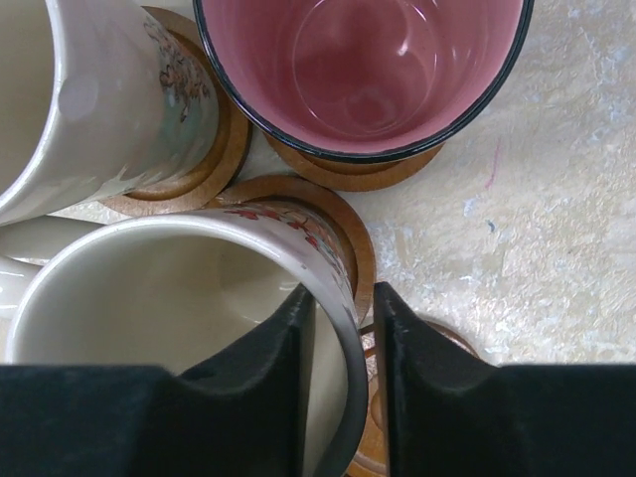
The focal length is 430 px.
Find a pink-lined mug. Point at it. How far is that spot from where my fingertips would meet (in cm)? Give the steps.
Where the fingertips would meet: pixel (344, 289), depth ≈ 15.0 cm
Pink-lined mug: pixel (363, 77), depth ≈ 22.4 cm
Forward = object depth - fingertip depth = 22.4 - 15.0 = 7.4 cm
Right of the fingertips ≈ 0.9 cm
Down from the fingertips ≈ -10.3 cm
Total distance = √(forward² + right² + down²) = √(7.4² + 0.9² + (-10.3)²) = 12.7 cm
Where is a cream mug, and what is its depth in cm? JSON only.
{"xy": [70, 101], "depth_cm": 9.9}
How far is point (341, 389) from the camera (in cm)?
11.5
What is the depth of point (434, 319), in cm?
25.7
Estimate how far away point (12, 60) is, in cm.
17.0
